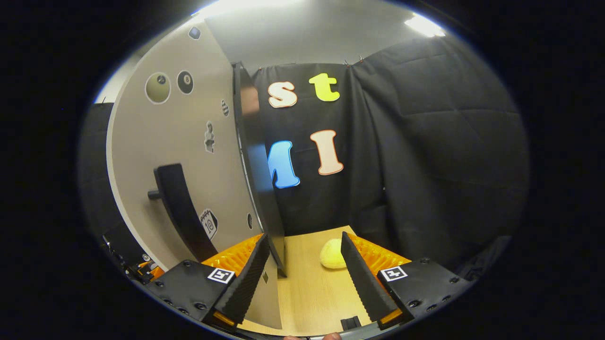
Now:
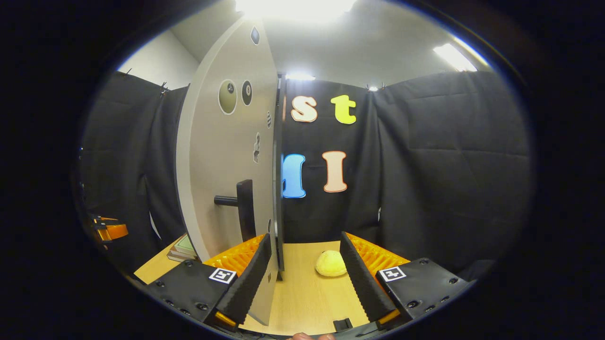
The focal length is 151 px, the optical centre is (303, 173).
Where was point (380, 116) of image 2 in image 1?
[364, 88]
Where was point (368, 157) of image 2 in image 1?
[360, 133]
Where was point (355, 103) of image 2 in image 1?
[336, 79]
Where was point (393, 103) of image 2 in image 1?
[375, 73]
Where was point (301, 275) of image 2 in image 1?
[305, 269]
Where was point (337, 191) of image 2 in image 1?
[334, 172]
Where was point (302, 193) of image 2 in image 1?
[296, 181]
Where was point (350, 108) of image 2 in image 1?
[332, 85]
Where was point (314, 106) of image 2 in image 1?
[292, 89]
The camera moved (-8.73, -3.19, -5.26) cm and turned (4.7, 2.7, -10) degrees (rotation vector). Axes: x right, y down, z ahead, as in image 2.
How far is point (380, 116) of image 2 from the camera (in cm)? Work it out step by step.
In image 1: (364, 88)
Lens distortion: too large to triangulate
Estimated depth ≈ 92.8 cm
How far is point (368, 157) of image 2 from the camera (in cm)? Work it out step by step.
In image 1: (360, 133)
Lens distortion: too large to triangulate
Estimated depth ≈ 97.0 cm
